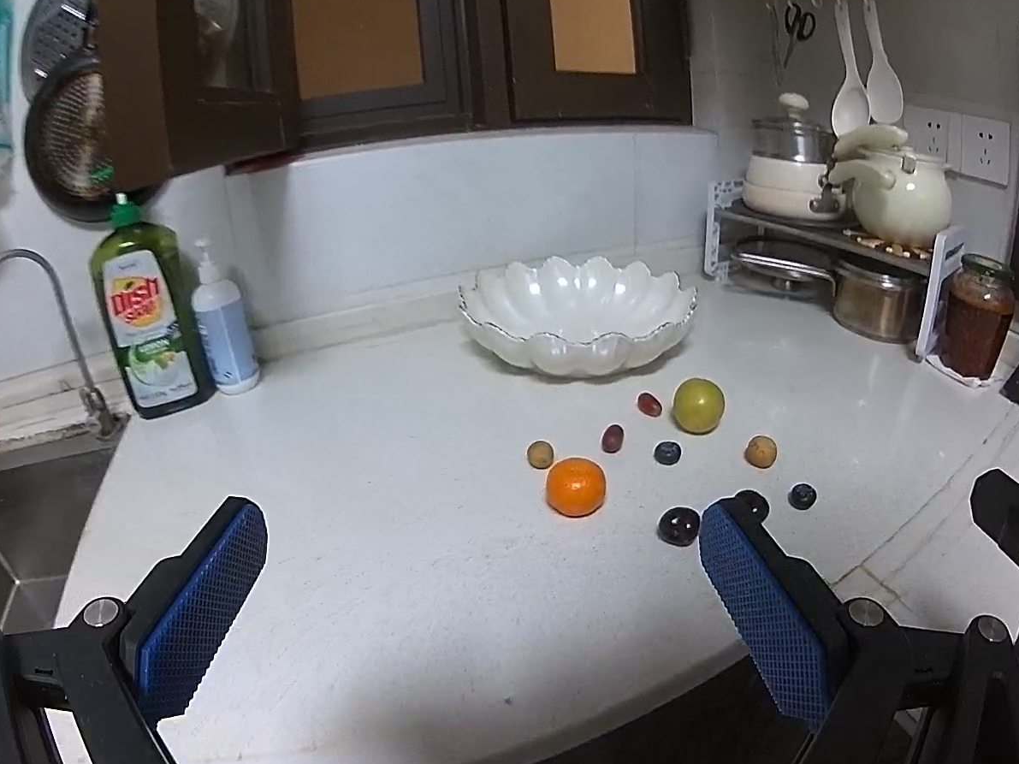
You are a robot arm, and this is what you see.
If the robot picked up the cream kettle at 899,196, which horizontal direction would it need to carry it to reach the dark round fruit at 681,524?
Left
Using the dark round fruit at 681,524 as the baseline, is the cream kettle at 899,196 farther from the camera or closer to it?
Farther
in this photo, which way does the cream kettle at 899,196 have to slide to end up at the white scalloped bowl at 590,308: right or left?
Left
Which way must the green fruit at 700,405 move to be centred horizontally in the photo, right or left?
Left
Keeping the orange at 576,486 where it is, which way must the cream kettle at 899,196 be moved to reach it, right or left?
Left
